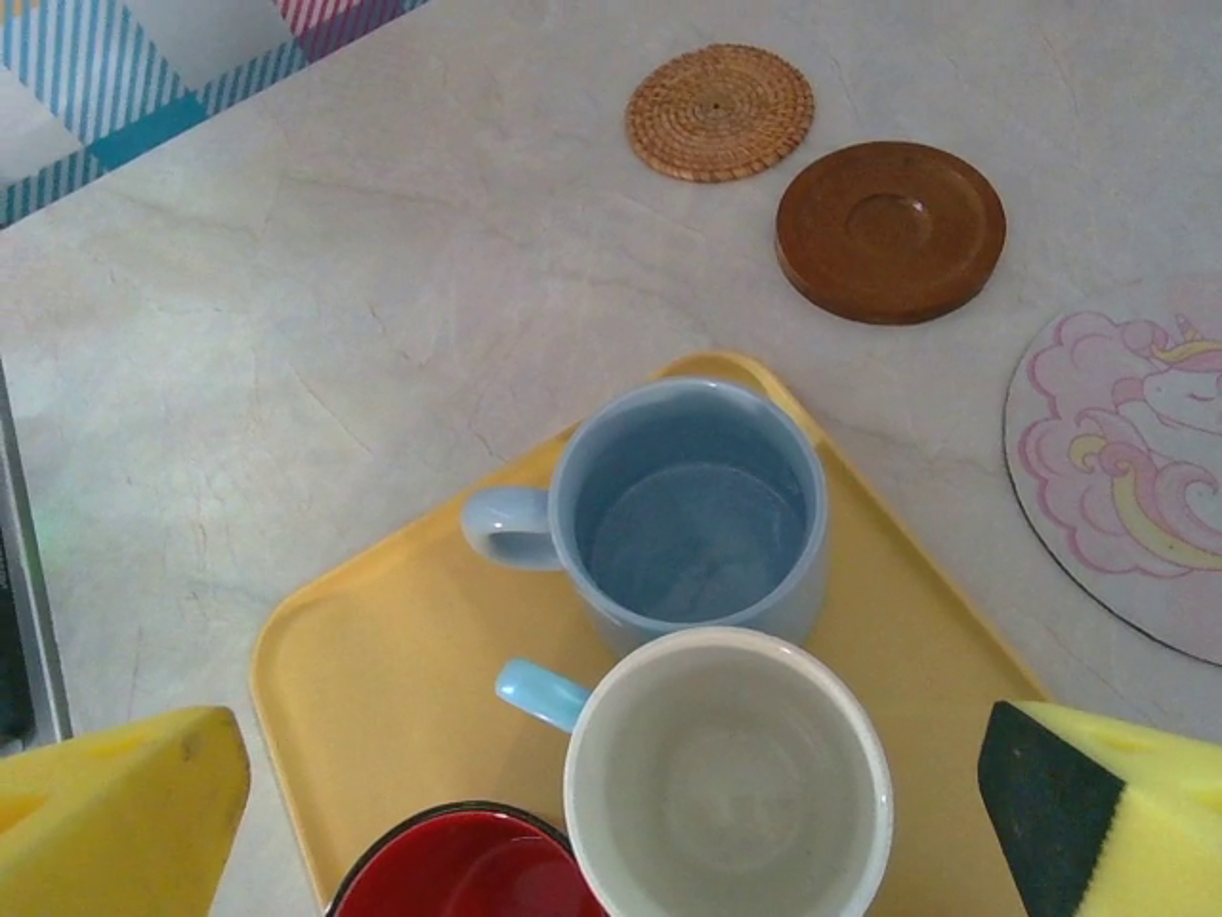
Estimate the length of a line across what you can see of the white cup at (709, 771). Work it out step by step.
Actual size ≈ 8.2 cm
Edges: (564, 771), (888, 771)
Apparent size = 888 − 564 = 324 px
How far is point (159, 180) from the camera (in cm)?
49.8
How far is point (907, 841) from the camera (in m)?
0.27
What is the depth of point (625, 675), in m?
0.21
